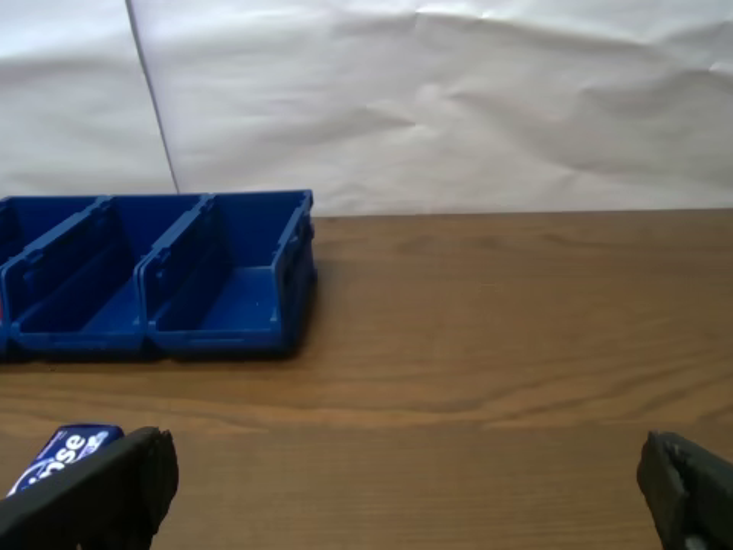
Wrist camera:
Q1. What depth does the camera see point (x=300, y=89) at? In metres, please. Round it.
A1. Its depth is about 0.51 m.

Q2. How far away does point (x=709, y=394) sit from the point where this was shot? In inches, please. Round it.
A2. Around 13 in.

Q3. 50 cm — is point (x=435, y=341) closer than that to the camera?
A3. Yes.

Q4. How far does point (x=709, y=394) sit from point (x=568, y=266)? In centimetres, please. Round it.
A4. It comes to 19 cm.

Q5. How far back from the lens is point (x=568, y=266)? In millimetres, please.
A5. About 487 mm.

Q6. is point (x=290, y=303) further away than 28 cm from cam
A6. Yes.

